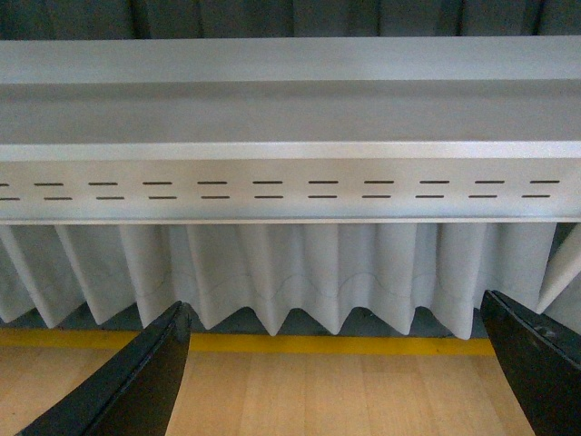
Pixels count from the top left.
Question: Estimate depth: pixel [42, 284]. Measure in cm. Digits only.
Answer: 74.7

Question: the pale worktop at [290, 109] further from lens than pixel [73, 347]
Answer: Nope

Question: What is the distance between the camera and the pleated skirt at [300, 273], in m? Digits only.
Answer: 0.759

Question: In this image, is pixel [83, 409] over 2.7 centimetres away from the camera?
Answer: Yep

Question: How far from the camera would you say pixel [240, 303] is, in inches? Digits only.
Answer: 31.3

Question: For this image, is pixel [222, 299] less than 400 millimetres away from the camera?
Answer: Nope

